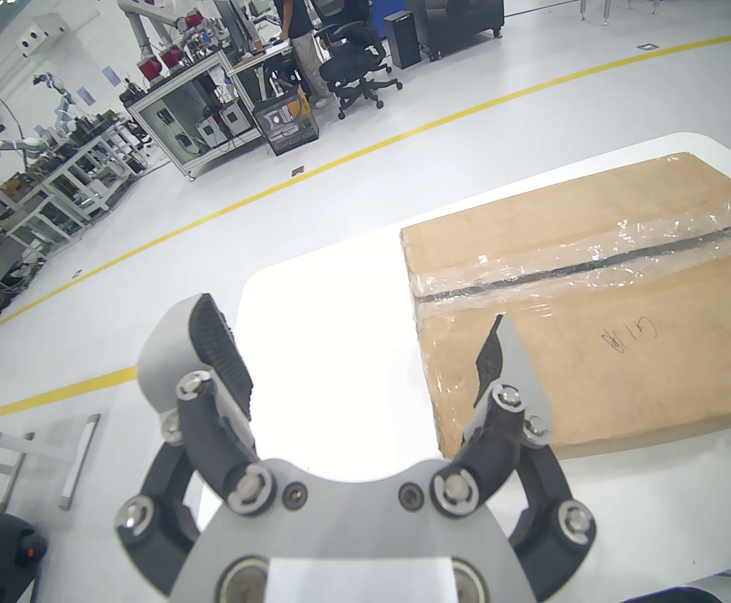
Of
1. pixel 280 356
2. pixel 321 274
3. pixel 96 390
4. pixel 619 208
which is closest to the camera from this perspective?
pixel 619 208

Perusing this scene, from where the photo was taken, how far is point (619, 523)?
229 millimetres

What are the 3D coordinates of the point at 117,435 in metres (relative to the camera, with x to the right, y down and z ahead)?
(-1.212, 0.673, 1.309)

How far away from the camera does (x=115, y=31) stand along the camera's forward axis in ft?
12.451

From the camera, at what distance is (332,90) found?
8.183ft

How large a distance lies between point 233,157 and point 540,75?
117.72 inches

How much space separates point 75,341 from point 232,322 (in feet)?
5.255

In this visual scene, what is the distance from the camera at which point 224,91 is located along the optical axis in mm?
2975

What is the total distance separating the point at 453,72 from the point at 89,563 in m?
4.012

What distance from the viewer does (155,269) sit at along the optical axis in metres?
2.170

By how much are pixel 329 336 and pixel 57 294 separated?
3.822 m

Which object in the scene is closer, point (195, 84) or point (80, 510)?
point (80, 510)

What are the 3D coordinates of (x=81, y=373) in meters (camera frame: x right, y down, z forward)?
(-1.843, 0.475, 1.721)

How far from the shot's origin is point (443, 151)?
1.733 m

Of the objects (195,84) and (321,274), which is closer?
(321,274)

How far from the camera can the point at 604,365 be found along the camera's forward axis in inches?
6.77

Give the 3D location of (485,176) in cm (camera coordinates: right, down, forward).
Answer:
(71.7, -69.8, 147.0)

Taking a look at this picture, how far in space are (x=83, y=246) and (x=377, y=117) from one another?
3848 millimetres

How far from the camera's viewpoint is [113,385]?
153.7 cm

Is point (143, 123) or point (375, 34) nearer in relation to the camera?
point (375, 34)

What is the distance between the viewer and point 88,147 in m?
3.469

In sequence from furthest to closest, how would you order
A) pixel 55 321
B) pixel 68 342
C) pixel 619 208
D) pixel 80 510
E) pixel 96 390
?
pixel 55 321
pixel 68 342
pixel 96 390
pixel 80 510
pixel 619 208

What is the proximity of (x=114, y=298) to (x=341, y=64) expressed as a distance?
9.149 ft
